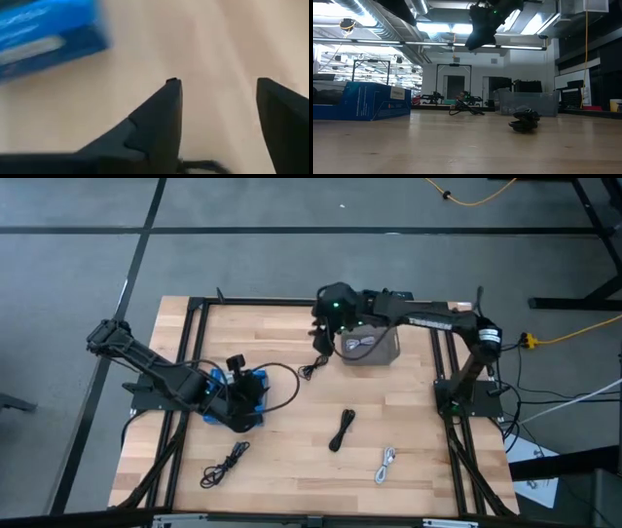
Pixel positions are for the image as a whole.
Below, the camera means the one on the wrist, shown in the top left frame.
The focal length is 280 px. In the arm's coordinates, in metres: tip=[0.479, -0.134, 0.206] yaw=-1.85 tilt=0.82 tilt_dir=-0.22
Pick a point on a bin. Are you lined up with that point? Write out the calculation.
Bin: pixel (28, 15)
Going straight down, the gripper lands at: (219, 150)
Offset right in the picture ≈ -0.201 m
Offset up in the picture ≈ 0.130 m
Picture right, in the arm's axes = (cos(yaw), sin(yaw)) = (cos(-1.85), sin(-1.85)) = (-0.276, -0.961)
Picture up, in the arm's axes = (-sin(yaw), cos(yaw)) = (0.961, -0.276)
Move = offset right × picture right + offset up × picture up = -0.201 × (-0.276, -0.961) + 0.130 × (0.961, -0.276) = (0.180, 0.157) m
New position = tip + move = (0.479, -0.134) + (0.180, 0.157) = (0.659, 0.023) m
Length of the move = √(0.180² + 0.157²) = 0.239 m
Lined up (within 0.02 m)? 0.239 ≥ 0.02, so no
